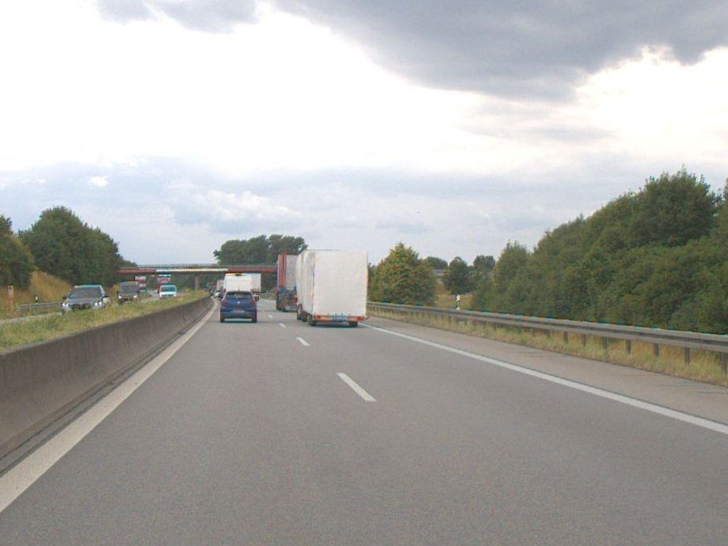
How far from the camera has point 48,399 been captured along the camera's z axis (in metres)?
14.6

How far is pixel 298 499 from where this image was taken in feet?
30.7

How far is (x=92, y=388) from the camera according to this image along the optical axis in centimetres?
1808

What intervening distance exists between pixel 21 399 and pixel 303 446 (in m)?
3.15

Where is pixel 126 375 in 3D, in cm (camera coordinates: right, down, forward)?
(-408, 168, 2222)

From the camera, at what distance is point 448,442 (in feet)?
42.9

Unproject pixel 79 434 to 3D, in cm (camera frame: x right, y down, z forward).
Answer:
(-295, 159, 1336)

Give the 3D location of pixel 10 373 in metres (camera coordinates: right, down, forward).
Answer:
(-3.59, 0.97, 13.05)

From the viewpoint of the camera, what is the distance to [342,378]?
22.5 meters

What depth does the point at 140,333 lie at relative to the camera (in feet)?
95.1

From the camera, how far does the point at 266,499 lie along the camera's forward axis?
9.38 meters

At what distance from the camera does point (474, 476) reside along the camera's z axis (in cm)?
1090

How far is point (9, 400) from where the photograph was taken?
1268cm

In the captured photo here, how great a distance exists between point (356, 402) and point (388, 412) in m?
1.39
